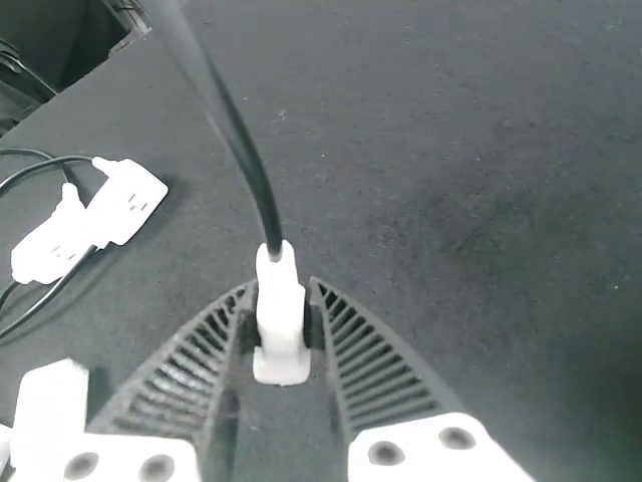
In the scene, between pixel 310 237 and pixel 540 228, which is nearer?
pixel 540 228

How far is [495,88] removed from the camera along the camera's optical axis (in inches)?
9.94

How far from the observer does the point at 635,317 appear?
0.629 feet

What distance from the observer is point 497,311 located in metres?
0.21

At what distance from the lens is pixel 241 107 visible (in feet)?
1.00

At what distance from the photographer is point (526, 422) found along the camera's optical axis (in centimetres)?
19.0

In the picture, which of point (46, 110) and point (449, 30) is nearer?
point (449, 30)

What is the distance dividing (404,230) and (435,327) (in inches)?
2.06

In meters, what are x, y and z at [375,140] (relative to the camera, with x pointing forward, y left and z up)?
(0.264, -0.035, 0.054)

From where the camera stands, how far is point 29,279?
0.951ft

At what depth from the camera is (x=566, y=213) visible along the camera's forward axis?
21.6 centimetres

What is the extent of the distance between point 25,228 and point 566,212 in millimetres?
342

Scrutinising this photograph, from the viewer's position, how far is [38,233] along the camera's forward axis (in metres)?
0.28

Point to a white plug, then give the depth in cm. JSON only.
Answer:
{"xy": [279, 336], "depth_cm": 12.1}

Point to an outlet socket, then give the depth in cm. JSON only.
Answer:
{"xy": [128, 200], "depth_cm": 28.1}

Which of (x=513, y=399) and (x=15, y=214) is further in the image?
(x=15, y=214)

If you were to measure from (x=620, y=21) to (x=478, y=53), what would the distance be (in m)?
0.07

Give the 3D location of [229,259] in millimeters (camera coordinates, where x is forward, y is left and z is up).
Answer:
(263, 50, -15)

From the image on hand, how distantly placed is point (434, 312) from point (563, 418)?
0.07 metres
